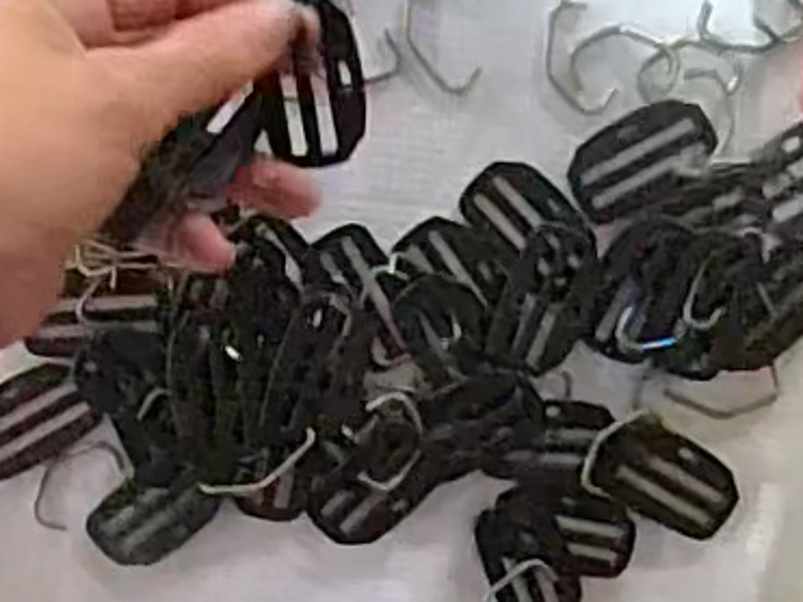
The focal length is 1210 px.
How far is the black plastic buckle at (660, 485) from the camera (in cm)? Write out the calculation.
Endpoints: (595, 438), (734, 511)
Actual size ≈ 5.0 cm
Size in pixels = √((734 − 595)² + (511 − 438)²) = 157 px
Depth = focal length × actual size / size in pixels = 1210 × 5.0 / 157 = 38.5 cm
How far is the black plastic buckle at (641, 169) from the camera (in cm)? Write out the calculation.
Endpoints: (574, 199), (708, 118)
Actual size ≈ 4.8 cm
Size in pixels = √((708 − 574)² + (199 − 118)²) = 157 px
Depth = focal length × actual size / size in pixels = 1210 × 4.8 / 157 = 37.0 cm
